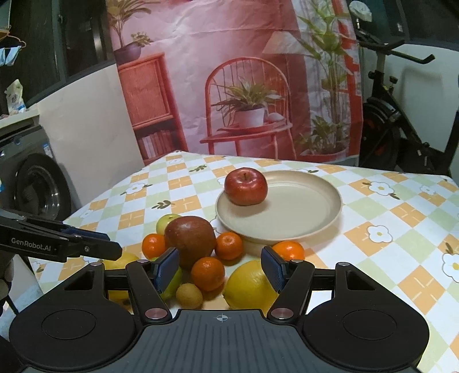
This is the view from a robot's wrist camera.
### Which object has the smaller footprint in reality, the orange @ (x=208, y=271) or the apple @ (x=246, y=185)?
the orange

### Given the location of the apple @ (x=246, y=185), what camera-frame translation (left/right, up/down, forward/back) would bring the beige plate @ (x=301, y=203) to it? (Unit: meters)
left: 0.094 m / up: 0.028 m / back: 0.007 m

### Horizontally in the photo, is the path from the orange @ (x=208, y=271) to the beige plate @ (x=301, y=203) to the right or to the left?
right

### Regarding the picture, is the orange @ (x=208, y=271) down or up from the beige plate @ (x=301, y=203)?
down

